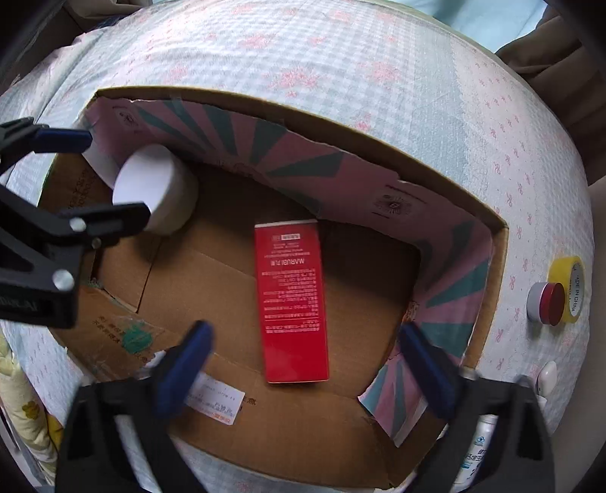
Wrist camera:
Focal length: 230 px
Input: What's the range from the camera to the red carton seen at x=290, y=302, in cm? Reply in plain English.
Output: From the lens, the red carton seen at x=290, y=302 is about 13.5 cm away.
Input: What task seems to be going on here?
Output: Two grippers seem to be picking up items from the open box or putting them into it.
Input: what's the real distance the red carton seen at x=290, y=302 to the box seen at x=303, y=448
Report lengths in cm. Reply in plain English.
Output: As the crow flies, the red carton seen at x=290, y=302 to the box seen at x=303, y=448 is 8.6 cm.
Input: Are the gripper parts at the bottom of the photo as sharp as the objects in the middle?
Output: No, the gripper parts at the bottom look blurry, while the objects in the middle are clearer.
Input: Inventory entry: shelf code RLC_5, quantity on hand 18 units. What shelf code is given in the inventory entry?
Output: RLC_5
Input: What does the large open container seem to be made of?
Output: Brown cardboard
